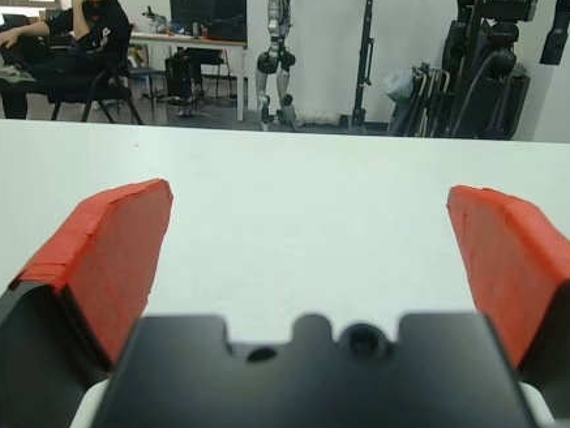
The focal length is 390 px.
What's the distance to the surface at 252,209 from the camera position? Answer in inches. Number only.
17

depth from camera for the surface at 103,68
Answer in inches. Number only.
103

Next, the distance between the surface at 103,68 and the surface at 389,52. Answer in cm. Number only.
204

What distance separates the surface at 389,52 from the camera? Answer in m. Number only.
3.06

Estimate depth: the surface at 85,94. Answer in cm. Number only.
266

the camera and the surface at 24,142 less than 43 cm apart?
Nope.

